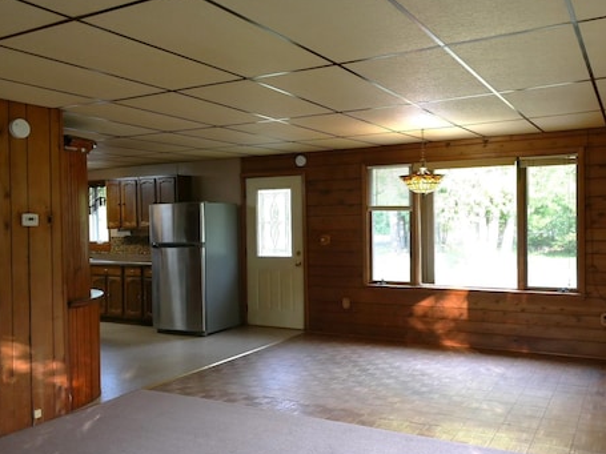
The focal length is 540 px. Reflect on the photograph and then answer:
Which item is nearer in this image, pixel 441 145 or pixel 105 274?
pixel 441 145

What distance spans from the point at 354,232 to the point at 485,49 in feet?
12.7

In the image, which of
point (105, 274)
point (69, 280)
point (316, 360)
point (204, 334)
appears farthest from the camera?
point (105, 274)

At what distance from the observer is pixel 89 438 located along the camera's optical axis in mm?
3516

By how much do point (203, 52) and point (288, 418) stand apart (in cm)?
244

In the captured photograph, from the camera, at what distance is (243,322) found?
7291mm

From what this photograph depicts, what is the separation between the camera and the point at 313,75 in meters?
3.14

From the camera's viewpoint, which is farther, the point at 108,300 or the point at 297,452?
the point at 108,300

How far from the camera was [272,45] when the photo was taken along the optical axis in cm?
261

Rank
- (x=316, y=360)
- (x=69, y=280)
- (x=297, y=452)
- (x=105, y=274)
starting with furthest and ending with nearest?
(x=105, y=274) → (x=316, y=360) → (x=69, y=280) → (x=297, y=452)

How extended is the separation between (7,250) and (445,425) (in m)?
3.10

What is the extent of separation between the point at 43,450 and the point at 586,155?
5057 millimetres

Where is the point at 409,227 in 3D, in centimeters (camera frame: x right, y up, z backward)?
(122, 0, -612)

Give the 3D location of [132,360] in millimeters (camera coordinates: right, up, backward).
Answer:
(-1719, -1351, -5581)

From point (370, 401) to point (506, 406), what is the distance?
99 cm

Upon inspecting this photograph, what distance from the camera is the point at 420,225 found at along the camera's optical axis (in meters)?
6.05

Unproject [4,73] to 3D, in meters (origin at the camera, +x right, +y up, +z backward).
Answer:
(-1.62, 0.83, -3.07)

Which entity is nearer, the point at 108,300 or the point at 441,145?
the point at 441,145

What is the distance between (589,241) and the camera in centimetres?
509

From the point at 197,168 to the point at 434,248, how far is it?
3.47 m

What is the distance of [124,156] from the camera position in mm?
6798

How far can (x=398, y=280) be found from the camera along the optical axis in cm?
620

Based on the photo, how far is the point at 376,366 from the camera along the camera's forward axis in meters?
5.04
